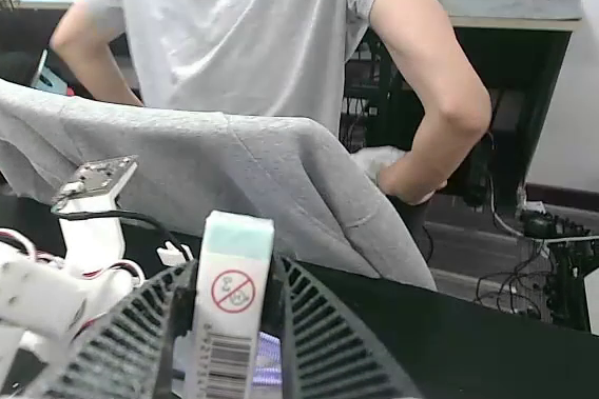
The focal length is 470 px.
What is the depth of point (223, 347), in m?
0.13
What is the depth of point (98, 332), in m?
0.10
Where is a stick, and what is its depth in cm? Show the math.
Position in the image: (225, 347)
Opposite edges: (192, 328), (257, 338)
Apparent span = √((257 − 192)² + (338 − 328)²) = 66 px
Physical span ≈ 1.8 cm
Distance = focal length × physical span / apparent span = 470 × 1.8 / 66 = 12.8 cm
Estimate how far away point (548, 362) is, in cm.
44.9
